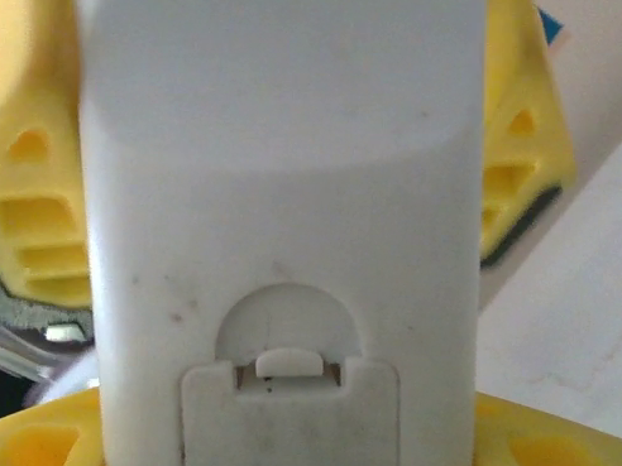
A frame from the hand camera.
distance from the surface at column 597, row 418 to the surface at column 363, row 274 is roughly 0.52 metres
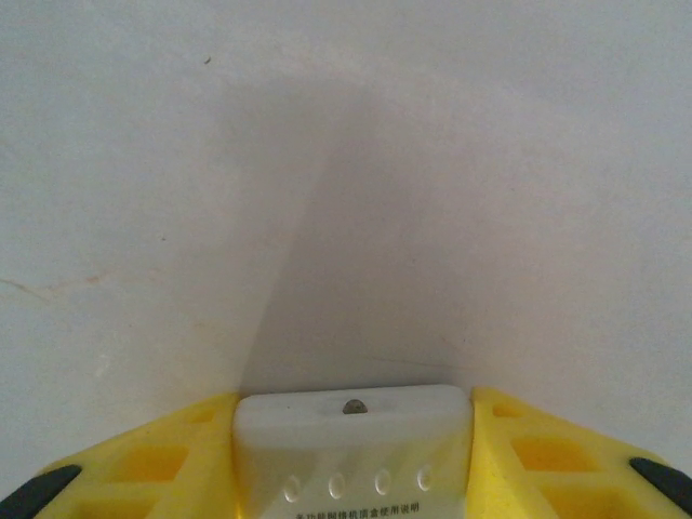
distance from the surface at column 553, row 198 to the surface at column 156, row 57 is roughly 0.08 metres
